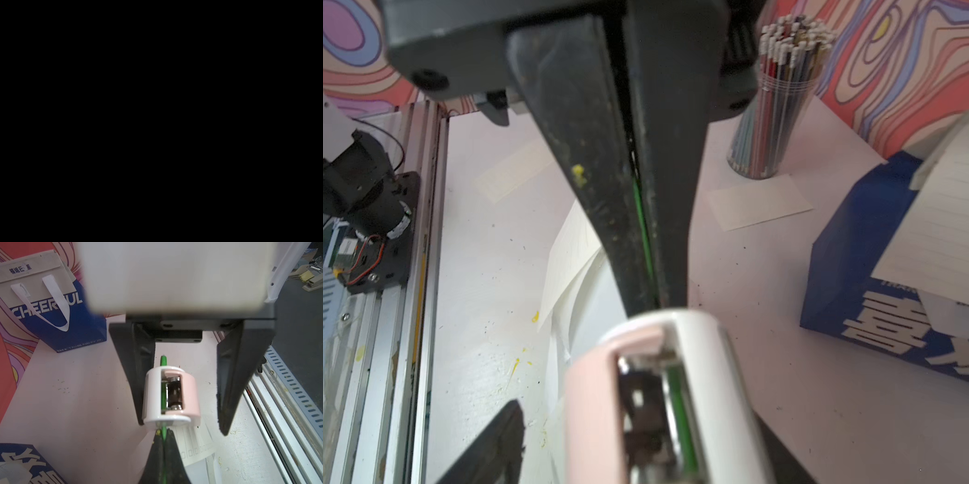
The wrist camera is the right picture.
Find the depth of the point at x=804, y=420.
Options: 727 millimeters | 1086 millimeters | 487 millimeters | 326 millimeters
326 millimeters
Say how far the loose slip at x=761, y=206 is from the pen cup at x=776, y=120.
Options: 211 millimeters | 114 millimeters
114 millimeters
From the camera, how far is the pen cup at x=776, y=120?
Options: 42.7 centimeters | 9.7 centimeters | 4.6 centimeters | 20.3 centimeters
42.7 centimeters
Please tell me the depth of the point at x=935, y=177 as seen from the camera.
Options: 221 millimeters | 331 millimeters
221 millimeters
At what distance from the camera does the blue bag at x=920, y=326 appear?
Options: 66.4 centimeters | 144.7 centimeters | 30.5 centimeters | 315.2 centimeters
30.5 centimeters
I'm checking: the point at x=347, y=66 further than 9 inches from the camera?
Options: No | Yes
Yes
